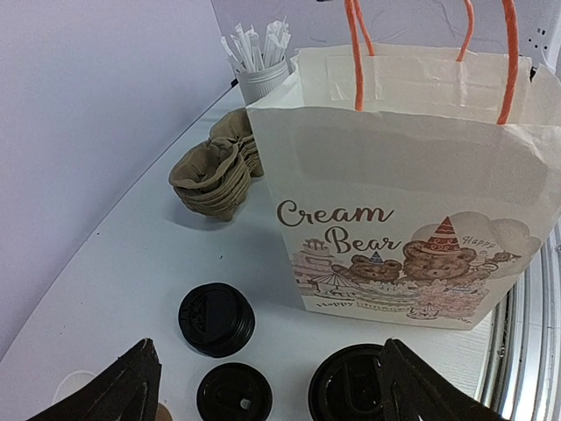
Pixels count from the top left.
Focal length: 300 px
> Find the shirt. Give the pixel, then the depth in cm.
No shirt in view.
> Looking at this photo, is pixel (120, 71) or pixel (525, 146) farther from where the picture was taken?
pixel (120, 71)
> Please tell me the depth of pixel (494, 289) as seen from the camera. I need it in cm. Leave out the unit.
19.2
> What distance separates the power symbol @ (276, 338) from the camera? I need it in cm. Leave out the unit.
Not visible.
